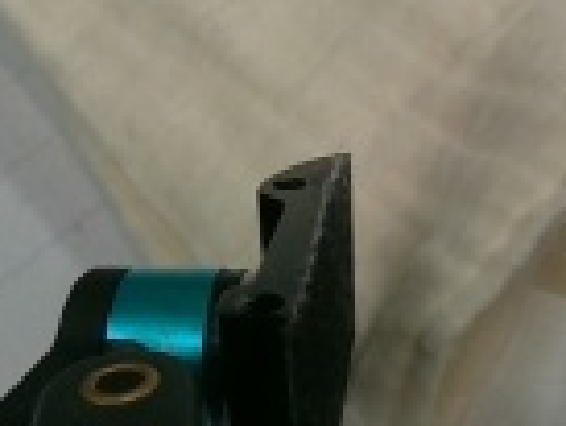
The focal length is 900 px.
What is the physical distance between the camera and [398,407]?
0.097 m

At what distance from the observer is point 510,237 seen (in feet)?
0.320

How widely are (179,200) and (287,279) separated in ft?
0.230

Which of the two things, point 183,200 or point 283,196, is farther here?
point 183,200

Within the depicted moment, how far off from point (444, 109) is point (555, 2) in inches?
0.98

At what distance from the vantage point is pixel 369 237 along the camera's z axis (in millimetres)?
114

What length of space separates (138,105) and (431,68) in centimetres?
5.5

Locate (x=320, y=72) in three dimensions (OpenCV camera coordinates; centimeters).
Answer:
(0.6, -2.2, 13.9)

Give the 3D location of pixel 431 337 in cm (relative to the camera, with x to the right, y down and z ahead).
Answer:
(1.6, 1.4, 9.7)

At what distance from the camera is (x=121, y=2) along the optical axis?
17.1 centimetres

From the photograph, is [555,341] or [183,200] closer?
[555,341]

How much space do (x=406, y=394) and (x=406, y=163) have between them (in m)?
0.034

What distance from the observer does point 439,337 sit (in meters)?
0.096

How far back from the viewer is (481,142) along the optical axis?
112mm

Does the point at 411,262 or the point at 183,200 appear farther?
the point at 183,200

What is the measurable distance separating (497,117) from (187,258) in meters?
0.051

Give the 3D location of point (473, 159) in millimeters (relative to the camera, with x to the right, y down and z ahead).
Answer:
(24, -7, 111)

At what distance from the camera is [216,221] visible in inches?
5.29

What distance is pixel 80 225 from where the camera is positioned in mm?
158

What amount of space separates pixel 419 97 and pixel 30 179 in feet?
0.255

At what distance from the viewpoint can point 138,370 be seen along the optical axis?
7.1 cm
